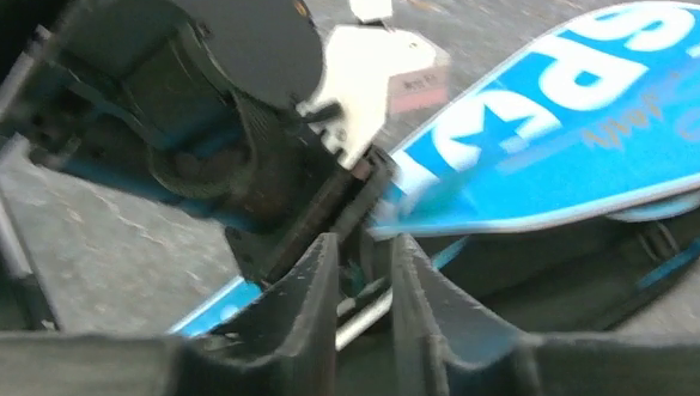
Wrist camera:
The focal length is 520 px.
For this image, determine the depth of point x=352, y=134. Answer: I'd estimate 24.9 centimeters.
For this image, determine the depth of point x=266, y=178. Answer: I'd estimate 23.2 centimeters.
For this image, determine the depth of point x=159, y=111. Answer: I'd estimate 17.7 centimeters.
For this image, determine the depth of point x=646, y=233. Answer: I'd estimate 38.4 centimeters.
For this image, determine the depth of point x=333, y=144. Answer: I'd estimate 25.4 centimeters.
For this image, determine the depth of point x=277, y=31. Answer: I'd estimate 17.1 centimeters.
